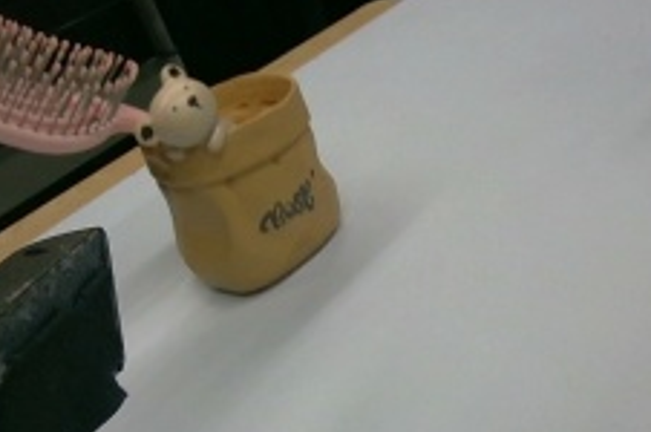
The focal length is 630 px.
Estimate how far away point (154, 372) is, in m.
0.276
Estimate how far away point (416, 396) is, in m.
0.225
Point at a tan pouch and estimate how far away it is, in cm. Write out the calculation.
Pixel: (252, 203)
Edge pixels: (172, 212), (318, 158)
Span in the image = √((318 − 172)² + (212 − 158)²) = 156 px
True span ≈ 7.1 cm
Depth = focal length × true span / span in the image = 630 × 7.1 / 156 = 28.7 cm
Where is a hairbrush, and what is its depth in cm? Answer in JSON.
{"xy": [27, 90], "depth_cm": 22.1}
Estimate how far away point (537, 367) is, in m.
0.220
